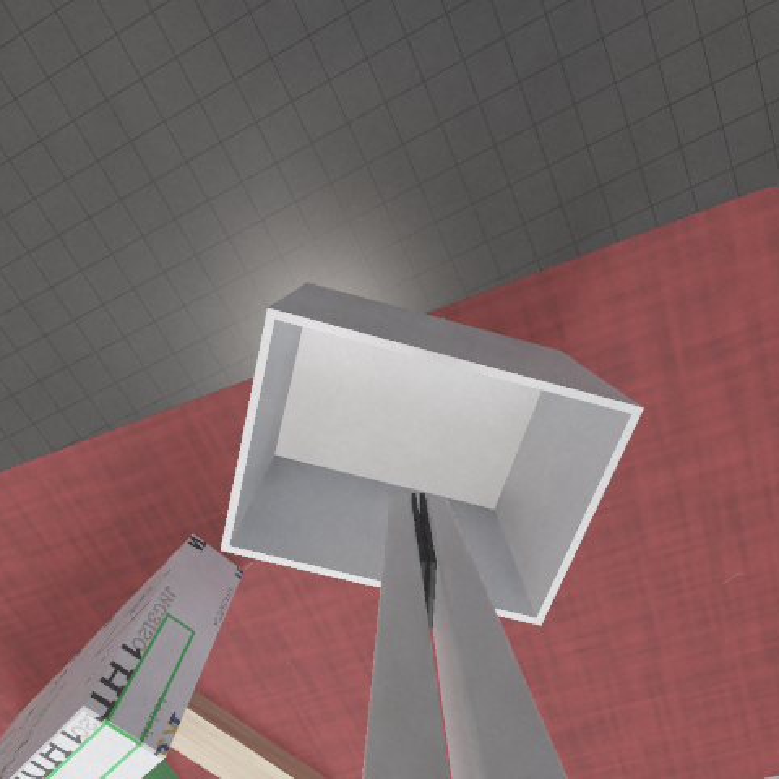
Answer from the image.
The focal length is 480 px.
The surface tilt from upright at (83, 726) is 90 degrees.
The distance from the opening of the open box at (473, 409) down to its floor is 6.6 centimeters.
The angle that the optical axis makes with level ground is 72 degrees.
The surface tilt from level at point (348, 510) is 90 degrees.
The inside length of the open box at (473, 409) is 10.4 centimeters.
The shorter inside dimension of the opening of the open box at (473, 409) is 7.6 centimeters.
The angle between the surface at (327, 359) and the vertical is 90 degrees.
